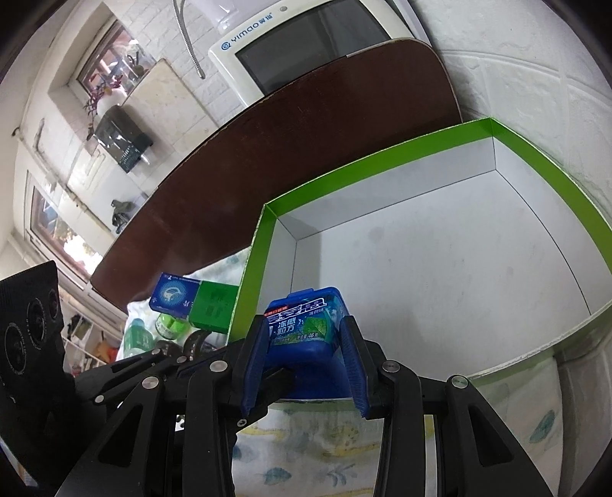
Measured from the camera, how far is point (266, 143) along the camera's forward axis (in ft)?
0.717

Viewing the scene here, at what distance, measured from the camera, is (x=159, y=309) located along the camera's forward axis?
0.260 meters

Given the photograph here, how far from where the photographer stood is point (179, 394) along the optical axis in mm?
64

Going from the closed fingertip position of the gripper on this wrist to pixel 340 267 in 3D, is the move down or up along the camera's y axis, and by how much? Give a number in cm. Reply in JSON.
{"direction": "up", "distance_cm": 3.0}

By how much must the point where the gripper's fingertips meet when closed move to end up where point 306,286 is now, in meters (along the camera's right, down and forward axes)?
(0.001, -0.010, 0.115)

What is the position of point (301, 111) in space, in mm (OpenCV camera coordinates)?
(-2, -144, 192)

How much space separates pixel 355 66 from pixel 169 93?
29.00 inches

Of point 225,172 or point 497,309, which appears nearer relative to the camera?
point 497,309

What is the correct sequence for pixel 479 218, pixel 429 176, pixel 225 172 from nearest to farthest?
pixel 479 218 < pixel 429 176 < pixel 225 172

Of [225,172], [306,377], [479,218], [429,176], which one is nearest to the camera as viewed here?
[306,377]

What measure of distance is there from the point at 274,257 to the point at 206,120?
68.3 centimetres

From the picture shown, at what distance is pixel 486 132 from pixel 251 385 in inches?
11.16

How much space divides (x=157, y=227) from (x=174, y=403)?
31.7 centimetres

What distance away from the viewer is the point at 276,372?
105 millimetres

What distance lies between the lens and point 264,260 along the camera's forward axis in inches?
8.91

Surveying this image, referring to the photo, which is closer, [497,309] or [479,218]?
[497,309]

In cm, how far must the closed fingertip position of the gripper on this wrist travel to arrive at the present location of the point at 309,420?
9.0

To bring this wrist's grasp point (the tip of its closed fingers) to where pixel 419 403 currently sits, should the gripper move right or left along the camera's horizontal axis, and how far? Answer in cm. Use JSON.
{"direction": "right", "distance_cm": 3.4}

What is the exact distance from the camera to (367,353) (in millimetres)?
86

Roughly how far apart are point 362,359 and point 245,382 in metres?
0.044

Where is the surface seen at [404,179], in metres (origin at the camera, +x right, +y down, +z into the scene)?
(0.104, -0.085, 0.221)

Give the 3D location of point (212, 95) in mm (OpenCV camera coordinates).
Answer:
(-295, -534, 575)

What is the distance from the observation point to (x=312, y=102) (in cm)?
18.6

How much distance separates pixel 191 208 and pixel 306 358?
0.260m

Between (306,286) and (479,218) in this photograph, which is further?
(306,286)

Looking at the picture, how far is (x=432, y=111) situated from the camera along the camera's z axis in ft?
0.576

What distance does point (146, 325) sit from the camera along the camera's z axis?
42.6 cm
